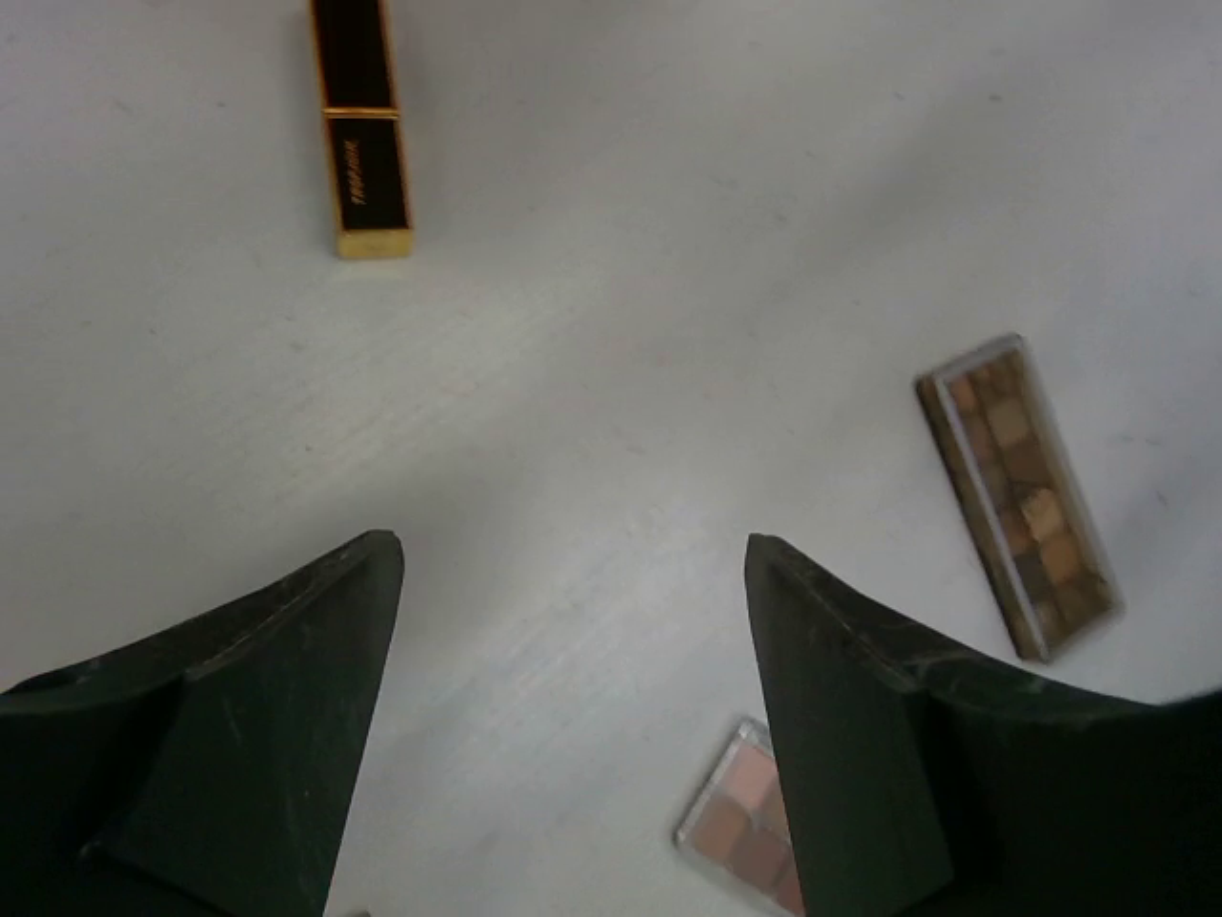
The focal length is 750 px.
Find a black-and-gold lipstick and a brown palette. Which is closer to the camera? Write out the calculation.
Black-and-gold lipstick: pixel (359, 134), depth ≈ 21.8 cm
Brown palette: pixel (1016, 497), depth ≈ 30.9 cm
Comparison: 21.8 < 30.9
Closer: black-and-gold lipstick
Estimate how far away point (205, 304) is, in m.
0.223
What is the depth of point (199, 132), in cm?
22.5
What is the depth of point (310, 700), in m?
0.106
